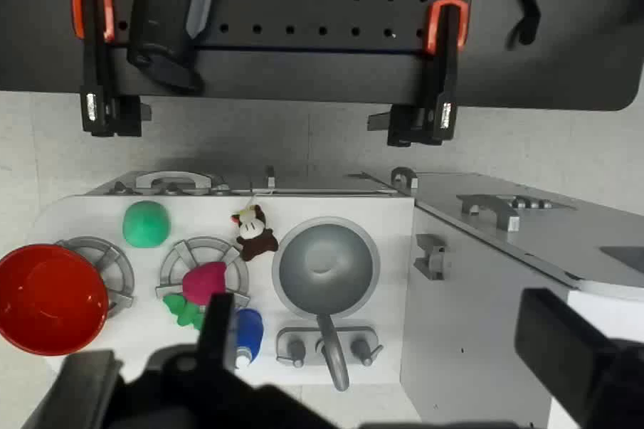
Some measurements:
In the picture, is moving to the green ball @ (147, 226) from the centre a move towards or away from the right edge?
away from

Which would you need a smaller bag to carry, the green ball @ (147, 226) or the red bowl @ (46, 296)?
the green ball

